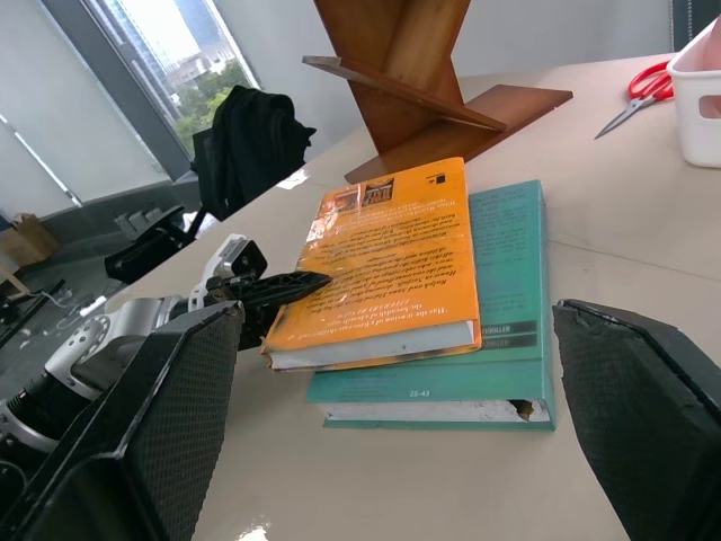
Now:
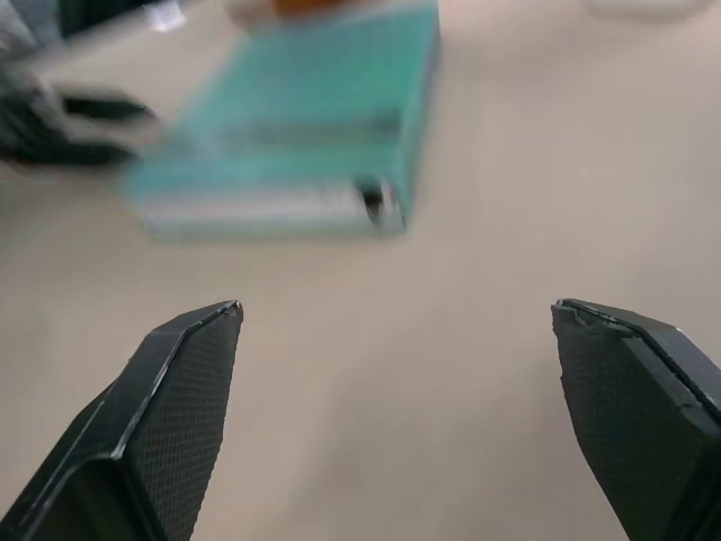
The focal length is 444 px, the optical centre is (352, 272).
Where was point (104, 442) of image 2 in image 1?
on the gripper
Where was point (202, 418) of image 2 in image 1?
on the gripper
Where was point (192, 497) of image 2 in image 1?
on the gripper
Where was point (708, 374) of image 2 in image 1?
on the gripper
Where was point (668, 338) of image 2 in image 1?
on the gripper
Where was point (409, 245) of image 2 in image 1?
[571, 444]
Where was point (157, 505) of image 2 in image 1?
on the gripper
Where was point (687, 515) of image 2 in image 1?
on the gripper
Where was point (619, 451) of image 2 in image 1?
on the gripper
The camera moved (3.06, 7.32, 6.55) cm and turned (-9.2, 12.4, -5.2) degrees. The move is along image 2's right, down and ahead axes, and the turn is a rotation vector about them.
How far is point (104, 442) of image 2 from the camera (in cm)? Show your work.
Match in image 1: it moves with the camera, so can't triangulate
Depth ≈ 5.7 cm
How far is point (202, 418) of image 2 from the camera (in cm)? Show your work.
Match in image 1: it moves with the camera, so can't triangulate
Depth ≈ 7.6 cm
